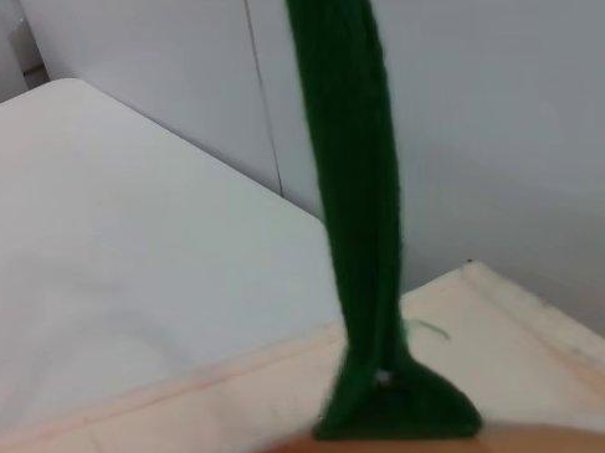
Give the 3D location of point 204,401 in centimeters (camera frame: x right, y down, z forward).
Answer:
(-5.1, 9.1, 39.5)

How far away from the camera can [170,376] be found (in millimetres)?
418

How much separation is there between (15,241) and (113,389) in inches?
7.01

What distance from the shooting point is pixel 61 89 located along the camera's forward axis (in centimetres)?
72.7

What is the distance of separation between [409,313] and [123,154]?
306mm

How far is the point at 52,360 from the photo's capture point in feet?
1.455

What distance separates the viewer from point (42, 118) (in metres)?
0.685

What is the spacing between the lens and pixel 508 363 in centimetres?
37.6

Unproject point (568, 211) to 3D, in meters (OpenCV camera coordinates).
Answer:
(0.124, -0.007, 0.352)

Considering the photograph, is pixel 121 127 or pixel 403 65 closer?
pixel 403 65

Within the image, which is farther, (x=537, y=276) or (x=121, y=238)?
(x=121, y=238)

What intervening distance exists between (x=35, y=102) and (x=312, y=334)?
429mm

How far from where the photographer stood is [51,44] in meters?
0.751

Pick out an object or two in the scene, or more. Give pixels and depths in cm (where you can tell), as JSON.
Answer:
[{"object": "cream fabric", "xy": [139, 438], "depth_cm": 38.3}, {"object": "handle", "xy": [345, 149]}]

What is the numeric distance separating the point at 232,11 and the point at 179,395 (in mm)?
238

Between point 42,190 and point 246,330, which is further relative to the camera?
point 42,190

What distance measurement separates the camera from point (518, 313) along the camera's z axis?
396 mm

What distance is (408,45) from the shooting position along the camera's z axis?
14.73 inches
